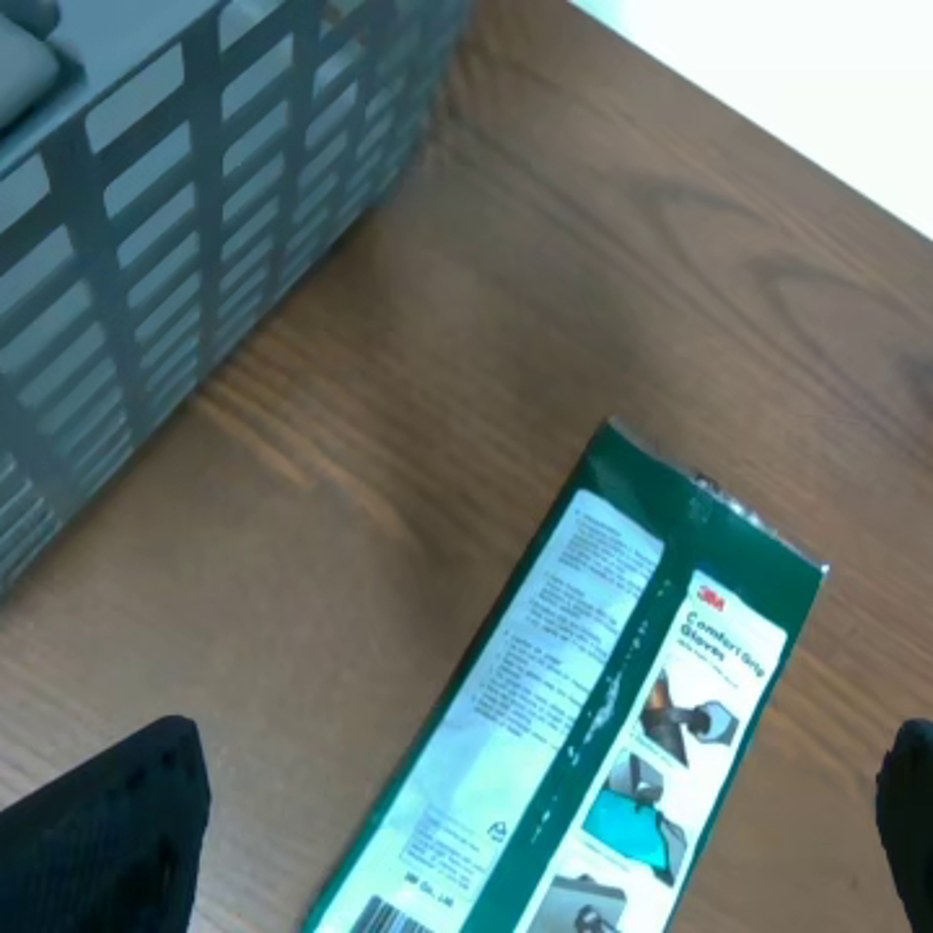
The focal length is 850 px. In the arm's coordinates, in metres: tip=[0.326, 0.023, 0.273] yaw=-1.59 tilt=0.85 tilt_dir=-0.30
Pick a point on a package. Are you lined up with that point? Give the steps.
Package: at (540, 825)
Going straight down, the gripper lands at: (323, 770)
Error right in the image ≈ 0.089 m
Error up in the image ≈ -0.021 m
Image right, in the arm's axes = (cos(yaw), sin(yaw)) = (cos(-1.59), sin(-1.59)) = (-0.019, -1.000)
Image up, in the arm's axes = (-sin(yaw), cos(yaw)) = (1.000, -0.019)
Move = error right * image right + error up * image up = 0.089 * (-0.019, -1.000) + (-0.021) * (1.000, -0.019) = (-0.023, -0.089) m
Goal = tip + move = (0.326, 0.023) + (-0.023, -0.089) = (0.303, -0.066) m
Length of the move = sqrt((-0.023)^2 + (-0.089)^2) = 0.092 m
Lined up (within 0.02 m)? 0.092 >= 0.02, so no
